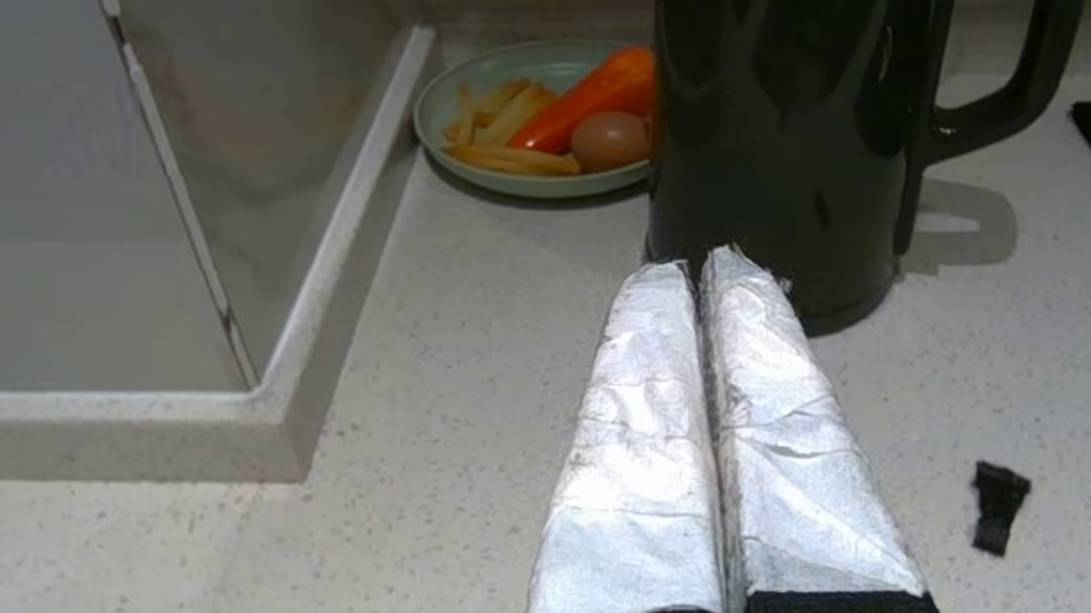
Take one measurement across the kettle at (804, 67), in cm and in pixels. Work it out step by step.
Physical size ≈ 18.5 cm
Endpoints: (656, 67), (1065, 67)
Size in pixels = 1065 − 656 = 409 px
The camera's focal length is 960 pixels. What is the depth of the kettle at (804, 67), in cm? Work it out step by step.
Distance = focal length × physical size / size in pixels = 960 × 18.5 / 409 = 43.4 cm
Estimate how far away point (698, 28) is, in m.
0.415
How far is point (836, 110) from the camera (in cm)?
41.8
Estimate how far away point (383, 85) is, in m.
0.626
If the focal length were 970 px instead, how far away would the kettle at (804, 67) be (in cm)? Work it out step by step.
Distance = focal length × physical size / size in pixels = 970 × 18.5 / 409 = 43.9 cm
